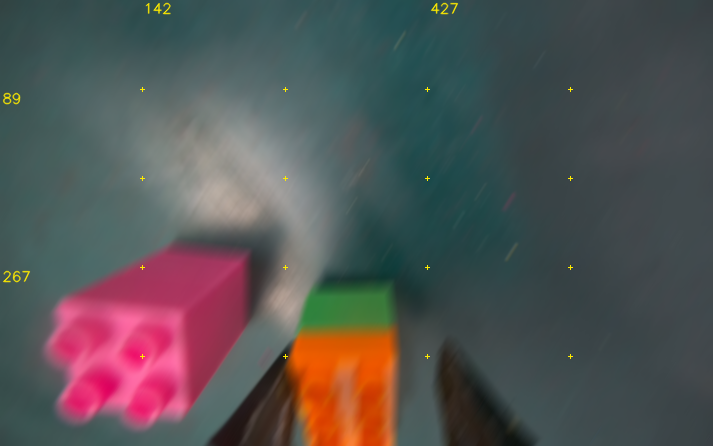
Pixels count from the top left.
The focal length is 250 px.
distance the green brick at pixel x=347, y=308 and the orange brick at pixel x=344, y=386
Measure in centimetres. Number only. 2.2
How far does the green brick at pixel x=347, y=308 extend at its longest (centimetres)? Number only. 3.2
